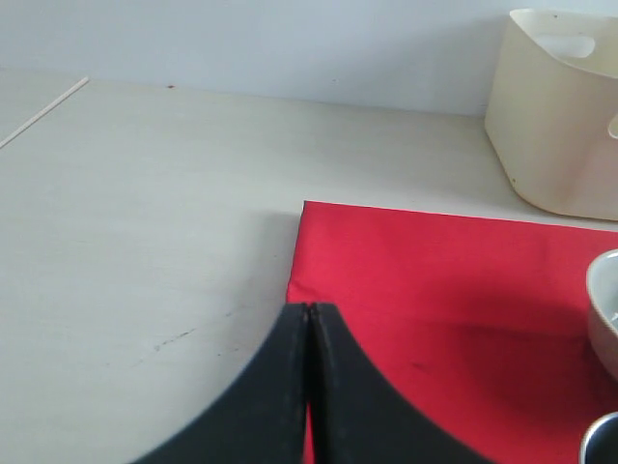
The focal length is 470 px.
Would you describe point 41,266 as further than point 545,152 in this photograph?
No

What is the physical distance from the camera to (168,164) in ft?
1.652

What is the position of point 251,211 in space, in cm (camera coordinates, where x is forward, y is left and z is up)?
(44.4, 5.2, -0.1)

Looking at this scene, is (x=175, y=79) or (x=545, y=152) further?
(x=175, y=79)

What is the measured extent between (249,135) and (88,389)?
352 mm

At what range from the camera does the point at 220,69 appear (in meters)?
0.658

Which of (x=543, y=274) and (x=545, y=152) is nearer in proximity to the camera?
(x=543, y=274)

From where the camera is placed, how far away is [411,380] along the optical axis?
29.3 cm

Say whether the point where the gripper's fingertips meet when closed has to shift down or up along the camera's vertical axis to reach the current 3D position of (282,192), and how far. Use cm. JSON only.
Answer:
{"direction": "up", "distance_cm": 5.0}

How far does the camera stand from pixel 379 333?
319 mm

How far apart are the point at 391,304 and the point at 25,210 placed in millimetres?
329

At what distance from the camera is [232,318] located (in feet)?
1.099

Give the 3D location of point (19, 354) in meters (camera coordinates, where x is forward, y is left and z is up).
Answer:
(0.304, 0.182, -0.091)

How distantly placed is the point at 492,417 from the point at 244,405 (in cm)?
25.2

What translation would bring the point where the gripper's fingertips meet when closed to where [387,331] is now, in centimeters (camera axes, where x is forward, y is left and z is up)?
(20.2, -5.3, -4.9)

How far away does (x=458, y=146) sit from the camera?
587 millimetres

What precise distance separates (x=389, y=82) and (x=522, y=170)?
0.780ft

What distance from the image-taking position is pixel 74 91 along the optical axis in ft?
2.120

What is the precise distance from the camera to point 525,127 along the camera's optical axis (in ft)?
1.574

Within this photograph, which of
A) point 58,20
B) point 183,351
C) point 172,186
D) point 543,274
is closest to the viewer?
point 183,351

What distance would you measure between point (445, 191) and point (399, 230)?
0.129 m

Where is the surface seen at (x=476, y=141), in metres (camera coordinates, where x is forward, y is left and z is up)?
(0.599, -0.212, 0.086)

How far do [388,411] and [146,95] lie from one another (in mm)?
648

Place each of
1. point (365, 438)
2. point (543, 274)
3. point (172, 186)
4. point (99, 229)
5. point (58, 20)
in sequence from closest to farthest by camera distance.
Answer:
1. point (365, 438)
2. point (543, 274)
3. point (99, 229)
4. point (172, 186)
5. point (58, 20)

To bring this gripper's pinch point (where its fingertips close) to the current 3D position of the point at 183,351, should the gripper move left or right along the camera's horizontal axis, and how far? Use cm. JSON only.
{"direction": "left", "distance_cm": 8.2}

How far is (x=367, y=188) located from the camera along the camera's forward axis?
492 mm

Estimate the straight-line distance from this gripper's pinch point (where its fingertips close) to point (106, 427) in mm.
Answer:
206
